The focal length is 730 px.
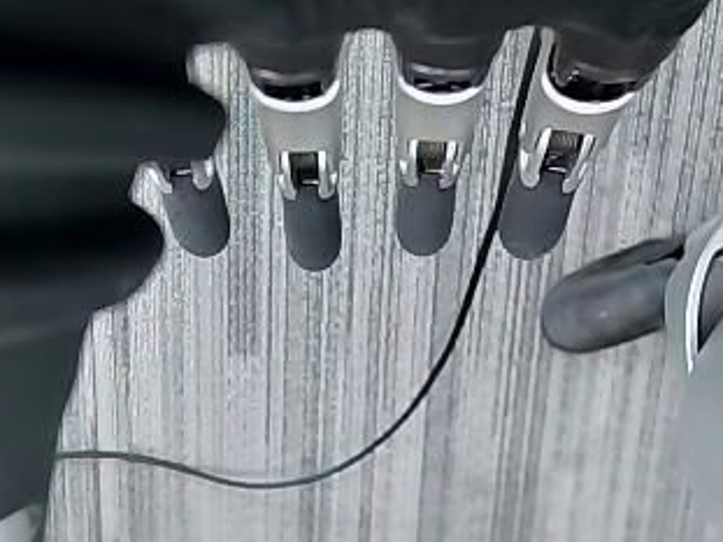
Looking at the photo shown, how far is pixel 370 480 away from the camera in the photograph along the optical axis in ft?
2.099

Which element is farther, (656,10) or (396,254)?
(396,254)

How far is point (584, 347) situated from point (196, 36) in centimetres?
57.0

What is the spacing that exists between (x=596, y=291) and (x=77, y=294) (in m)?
0.561

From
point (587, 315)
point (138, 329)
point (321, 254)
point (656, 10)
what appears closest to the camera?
point (656, 10)

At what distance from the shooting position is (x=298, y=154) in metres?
0.168

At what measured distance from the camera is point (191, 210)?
0.524 ft

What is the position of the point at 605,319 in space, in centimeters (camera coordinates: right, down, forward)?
(18.2, 3.9, 58.7)

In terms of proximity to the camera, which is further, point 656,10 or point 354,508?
point 354,508

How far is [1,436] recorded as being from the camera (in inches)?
2.70

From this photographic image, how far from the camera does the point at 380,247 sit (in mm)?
628

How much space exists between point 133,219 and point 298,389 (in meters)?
0.583

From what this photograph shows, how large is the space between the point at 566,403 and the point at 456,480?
0.361ft

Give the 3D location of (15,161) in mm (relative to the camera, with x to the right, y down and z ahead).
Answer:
(-27, -9, 58)

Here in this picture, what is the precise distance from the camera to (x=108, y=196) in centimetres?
6.7

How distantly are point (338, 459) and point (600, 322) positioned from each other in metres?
0.242

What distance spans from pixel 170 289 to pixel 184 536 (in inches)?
9.42

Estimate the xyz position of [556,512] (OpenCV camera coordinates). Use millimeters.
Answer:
(166, 205, 622)

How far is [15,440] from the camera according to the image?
0.236ft

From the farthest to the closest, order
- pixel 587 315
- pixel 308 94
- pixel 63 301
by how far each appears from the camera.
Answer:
1. pixel 587 315
2. pixel 308 94
3. pixel 63 301

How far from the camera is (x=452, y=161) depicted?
183 millimetres

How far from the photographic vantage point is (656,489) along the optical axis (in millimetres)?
612

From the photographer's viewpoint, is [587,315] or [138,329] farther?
[138,329]
